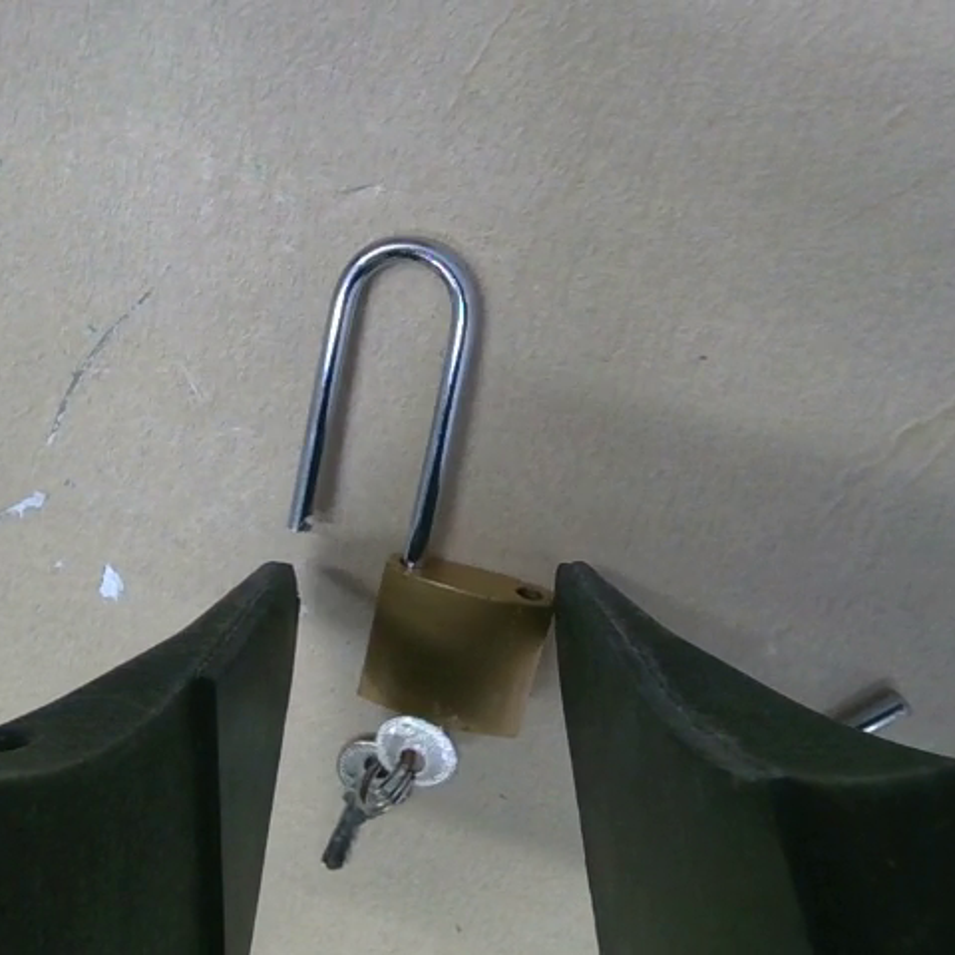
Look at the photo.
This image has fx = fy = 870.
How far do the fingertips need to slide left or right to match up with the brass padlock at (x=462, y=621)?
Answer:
0.6 centimeters to the right
